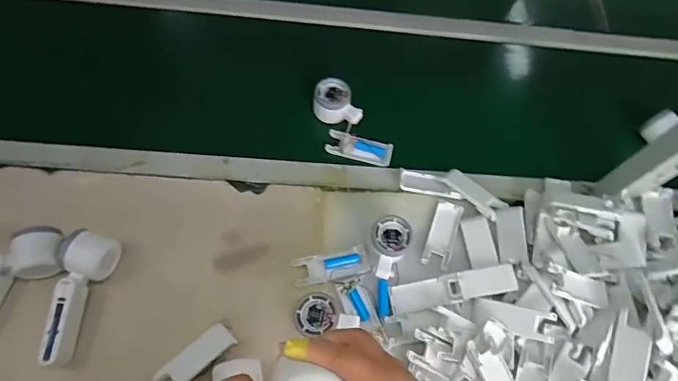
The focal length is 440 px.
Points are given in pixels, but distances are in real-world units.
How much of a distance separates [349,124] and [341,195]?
4.75 inches

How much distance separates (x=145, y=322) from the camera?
0.577 meters

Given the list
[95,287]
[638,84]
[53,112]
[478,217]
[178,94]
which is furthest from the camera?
[178,94]

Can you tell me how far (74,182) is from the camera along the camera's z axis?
62.8cm

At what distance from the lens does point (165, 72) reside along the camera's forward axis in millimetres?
1216

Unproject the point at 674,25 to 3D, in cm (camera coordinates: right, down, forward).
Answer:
(88.8, -43.7, 116.3)

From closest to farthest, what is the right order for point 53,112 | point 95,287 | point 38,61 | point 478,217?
point 95,287
point 478,217
point 38,61
point 53,112

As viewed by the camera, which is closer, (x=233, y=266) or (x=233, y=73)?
(x=233, y=266)

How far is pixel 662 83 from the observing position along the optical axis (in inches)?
29.07

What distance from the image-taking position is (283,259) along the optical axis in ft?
2.049

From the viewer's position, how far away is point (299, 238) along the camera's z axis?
0.637 m

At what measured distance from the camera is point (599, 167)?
0.849 metres

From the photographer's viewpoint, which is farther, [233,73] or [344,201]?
[233,73]

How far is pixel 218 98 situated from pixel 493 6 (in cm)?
81.3

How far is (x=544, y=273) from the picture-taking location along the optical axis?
588 millimetres

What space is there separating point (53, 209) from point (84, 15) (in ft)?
1.769

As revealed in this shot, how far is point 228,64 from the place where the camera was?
1.294 meters

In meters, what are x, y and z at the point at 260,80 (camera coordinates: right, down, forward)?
(-0.237, -0.330, 1.325)

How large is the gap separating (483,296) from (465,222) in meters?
0.110

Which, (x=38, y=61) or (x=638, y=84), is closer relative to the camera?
(x=638, y=84)

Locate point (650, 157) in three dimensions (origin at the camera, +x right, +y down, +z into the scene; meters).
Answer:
(0.421, -0.045, 0.594)

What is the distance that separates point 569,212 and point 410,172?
0.768ft

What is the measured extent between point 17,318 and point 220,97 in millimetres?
917
